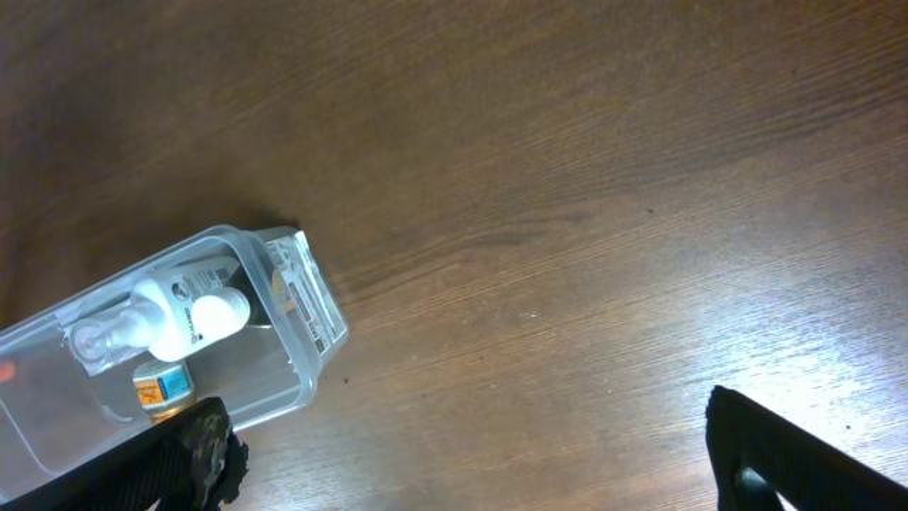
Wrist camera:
What's the remaining forward stroke to the white bottle?
18.0cm
What's the remaining forward stroke to the white cap at pixel (222, 310)?
17.2cm
